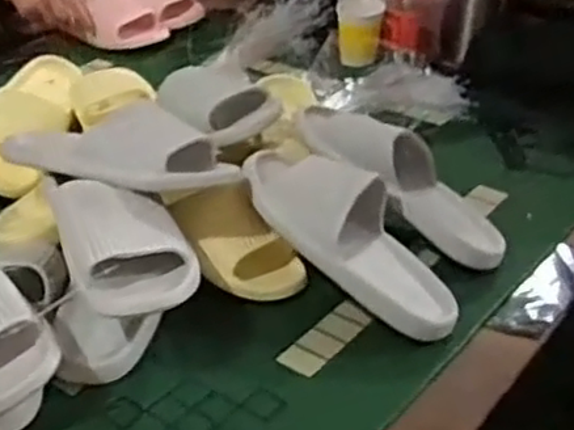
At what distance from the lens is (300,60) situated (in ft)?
4.146

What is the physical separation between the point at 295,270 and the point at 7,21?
97.2 centimetres

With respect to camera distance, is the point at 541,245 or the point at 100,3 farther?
the point at 100,3

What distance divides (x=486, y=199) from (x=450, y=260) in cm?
17.2

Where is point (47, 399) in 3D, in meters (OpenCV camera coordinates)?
(-0.215, 0.165, 0.716)

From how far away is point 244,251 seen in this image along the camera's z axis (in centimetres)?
85.2

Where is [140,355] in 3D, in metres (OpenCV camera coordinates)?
(-0.137, 0.132, 0.760)

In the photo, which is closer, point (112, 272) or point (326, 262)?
point (112, 272)

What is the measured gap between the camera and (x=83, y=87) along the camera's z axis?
3.682ft

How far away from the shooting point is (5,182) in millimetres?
965

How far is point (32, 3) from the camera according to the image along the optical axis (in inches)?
56.40

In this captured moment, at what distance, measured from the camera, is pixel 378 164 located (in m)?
0.902

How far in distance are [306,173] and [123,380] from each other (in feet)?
0.907

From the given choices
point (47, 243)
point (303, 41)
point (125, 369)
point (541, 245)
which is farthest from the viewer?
point (303, 41)

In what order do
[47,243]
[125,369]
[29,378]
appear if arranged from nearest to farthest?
[29,378]
[125,369]
[47,243]

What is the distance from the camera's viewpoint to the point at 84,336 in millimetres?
764

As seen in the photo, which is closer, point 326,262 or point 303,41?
point 326,262

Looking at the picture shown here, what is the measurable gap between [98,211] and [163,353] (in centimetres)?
14.6

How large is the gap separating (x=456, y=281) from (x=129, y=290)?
1.199 ft

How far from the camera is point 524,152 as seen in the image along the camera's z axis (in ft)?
3.926

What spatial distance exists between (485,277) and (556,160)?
0.334 meters

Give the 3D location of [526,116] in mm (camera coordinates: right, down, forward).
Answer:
(335, -135, 1233)

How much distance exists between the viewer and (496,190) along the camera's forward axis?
105.0 centimetres
